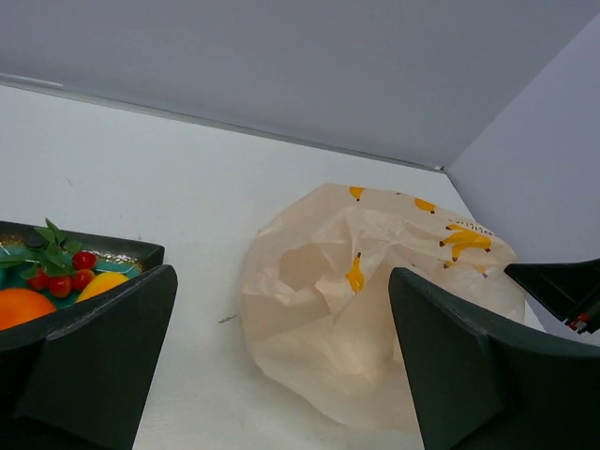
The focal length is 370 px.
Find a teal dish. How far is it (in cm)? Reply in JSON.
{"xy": [131, 251], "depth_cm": 46.8}
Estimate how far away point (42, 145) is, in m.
0.537
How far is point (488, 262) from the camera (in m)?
0.433
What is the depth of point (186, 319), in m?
0.467
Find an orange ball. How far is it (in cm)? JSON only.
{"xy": [19, 307], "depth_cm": 34.1}
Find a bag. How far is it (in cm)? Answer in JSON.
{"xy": [375, 281], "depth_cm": 41.3}
